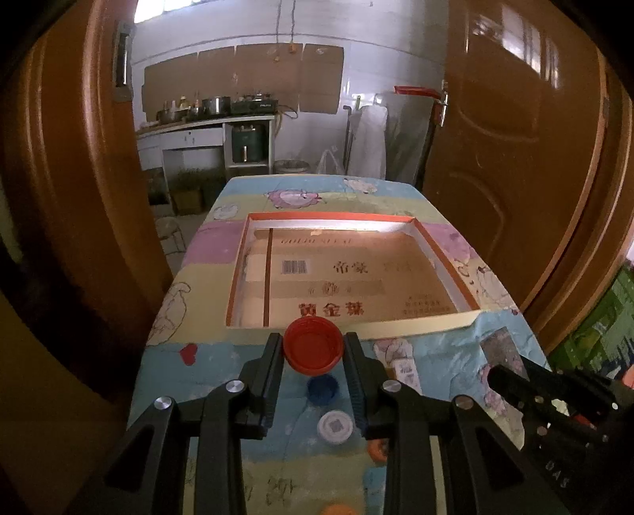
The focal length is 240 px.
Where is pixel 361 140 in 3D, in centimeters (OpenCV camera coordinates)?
(28.4, -83.7, 130.7)

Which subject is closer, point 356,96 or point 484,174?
point 484,174

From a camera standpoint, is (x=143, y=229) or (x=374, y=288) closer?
(x=143, y=229)

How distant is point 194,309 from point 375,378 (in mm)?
241

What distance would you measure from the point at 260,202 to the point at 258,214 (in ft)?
0.409

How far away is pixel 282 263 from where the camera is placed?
1.080ft

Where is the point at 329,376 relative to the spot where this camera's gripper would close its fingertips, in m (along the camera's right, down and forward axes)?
(0.014, 0.056, 0.077)

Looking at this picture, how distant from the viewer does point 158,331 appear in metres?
0.230

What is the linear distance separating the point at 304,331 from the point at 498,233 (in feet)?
2.552

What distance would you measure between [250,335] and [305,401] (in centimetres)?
8.1

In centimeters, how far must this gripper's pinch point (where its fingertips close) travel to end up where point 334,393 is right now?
9.9

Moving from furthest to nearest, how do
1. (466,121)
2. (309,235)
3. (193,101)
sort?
1. (193,101)
2. (466,121)
3. (309,235)

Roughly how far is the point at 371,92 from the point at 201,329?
7.314 ft

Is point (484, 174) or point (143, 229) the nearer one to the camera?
point (143, 229)

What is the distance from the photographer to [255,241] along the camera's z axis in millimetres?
369

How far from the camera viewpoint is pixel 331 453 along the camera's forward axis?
0.536 ft

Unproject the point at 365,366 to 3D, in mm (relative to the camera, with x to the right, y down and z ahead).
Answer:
(20, 36, 91)

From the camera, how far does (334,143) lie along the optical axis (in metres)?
1.863

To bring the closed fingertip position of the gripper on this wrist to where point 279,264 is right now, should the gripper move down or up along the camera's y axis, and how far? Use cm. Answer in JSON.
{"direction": "up", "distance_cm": 5.1}

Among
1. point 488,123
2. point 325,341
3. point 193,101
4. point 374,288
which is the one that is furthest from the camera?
point 193,101

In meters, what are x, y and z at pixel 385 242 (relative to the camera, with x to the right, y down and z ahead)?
(0.117, -0.056, 0.389)

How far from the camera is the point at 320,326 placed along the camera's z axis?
119mm

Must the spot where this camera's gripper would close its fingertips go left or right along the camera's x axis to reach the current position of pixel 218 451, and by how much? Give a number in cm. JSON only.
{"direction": "left", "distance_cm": 2.5}

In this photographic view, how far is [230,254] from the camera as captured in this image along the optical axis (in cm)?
34.4

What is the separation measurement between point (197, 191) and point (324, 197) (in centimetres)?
148.2

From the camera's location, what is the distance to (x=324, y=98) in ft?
5.350

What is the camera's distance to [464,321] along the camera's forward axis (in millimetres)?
256
